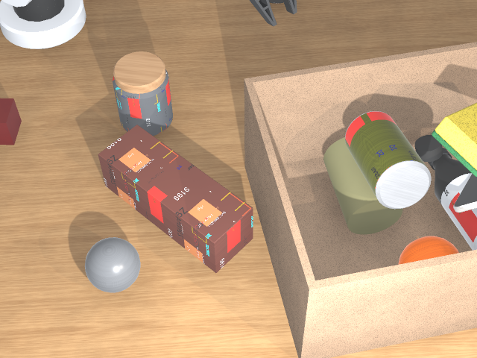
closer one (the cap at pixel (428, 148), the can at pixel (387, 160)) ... The can.
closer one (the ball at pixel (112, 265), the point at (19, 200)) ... The ball at pixel (112, 265).
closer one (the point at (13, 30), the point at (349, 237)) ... The point at (349, 237).
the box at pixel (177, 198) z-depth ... 94 cm.
